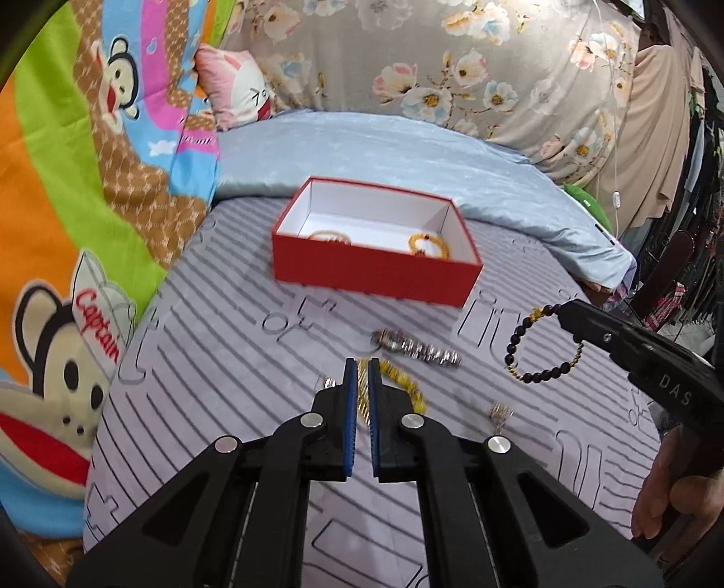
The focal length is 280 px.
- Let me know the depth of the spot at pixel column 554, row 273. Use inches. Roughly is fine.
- The range from the camera to the spot at pixel column 554, row 273 is 17 in.
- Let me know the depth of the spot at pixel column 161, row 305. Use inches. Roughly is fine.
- The range from the camera to the spot at pixel column 161, row 305 is 10 in.
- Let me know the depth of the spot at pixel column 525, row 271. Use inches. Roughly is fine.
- The range from the camera to the spot at pixel column 525, row 271 is 16 in.
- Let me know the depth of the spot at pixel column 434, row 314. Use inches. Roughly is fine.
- The range from the camera to the spot at pixel column 434, row 314 is 12 in.
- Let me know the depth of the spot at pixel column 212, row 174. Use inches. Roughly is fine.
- The range from the camera to the spot at pixel column 212, row 174 is 17 in.
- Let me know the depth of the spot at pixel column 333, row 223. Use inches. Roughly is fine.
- The range from the camera to the spot at pixel column 333, row 223 is 17 in.
